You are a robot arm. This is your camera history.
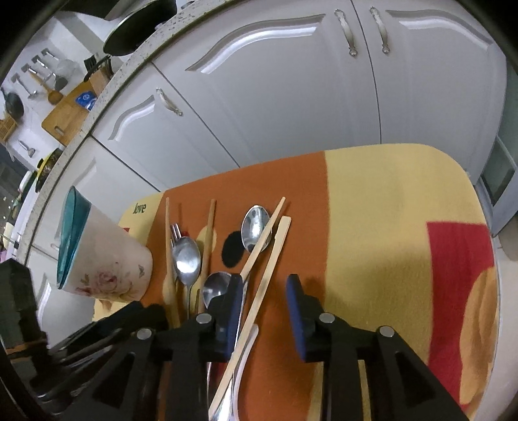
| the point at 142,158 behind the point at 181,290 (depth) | 43.5 cm |
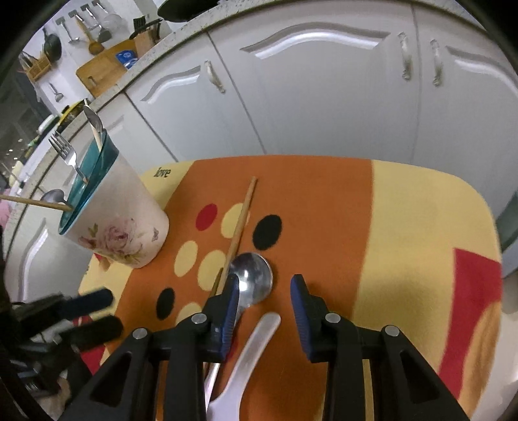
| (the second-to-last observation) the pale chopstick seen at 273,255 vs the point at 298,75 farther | The point at 298,75 |
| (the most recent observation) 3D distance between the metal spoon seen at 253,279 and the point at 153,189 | 27.4 cm |
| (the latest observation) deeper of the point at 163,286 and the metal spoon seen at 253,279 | The point at 163,286 |
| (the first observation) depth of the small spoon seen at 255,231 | 17.1 cm |
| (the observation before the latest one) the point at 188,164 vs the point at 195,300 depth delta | 47.1 cm |
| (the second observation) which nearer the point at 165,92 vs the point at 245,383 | The point at 245,383 |
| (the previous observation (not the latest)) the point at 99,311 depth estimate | 27.2 cm |
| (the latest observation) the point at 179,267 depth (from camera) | 19.8 cm |
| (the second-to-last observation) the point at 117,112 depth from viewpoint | 42.3 cm |
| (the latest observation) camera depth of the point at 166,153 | 76.3 cm |
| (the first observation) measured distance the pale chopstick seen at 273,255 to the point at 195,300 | 9.3 cm |
